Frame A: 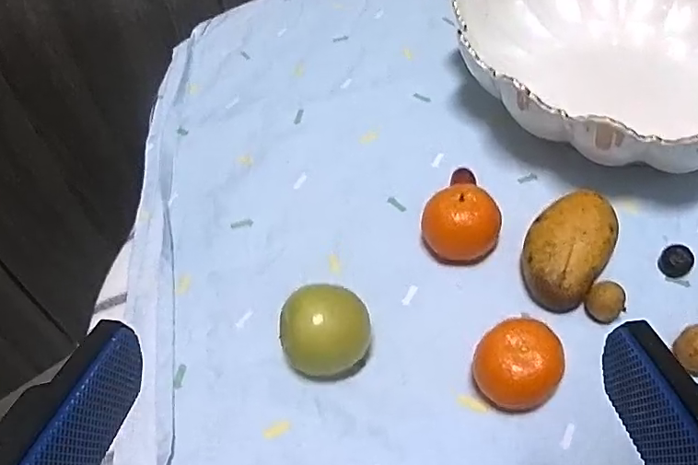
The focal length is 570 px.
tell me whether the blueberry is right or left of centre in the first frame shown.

Right

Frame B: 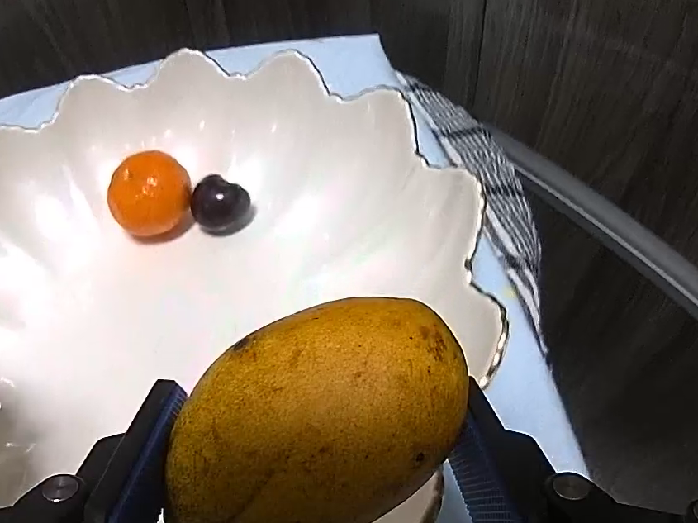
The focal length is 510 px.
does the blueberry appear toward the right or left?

Left

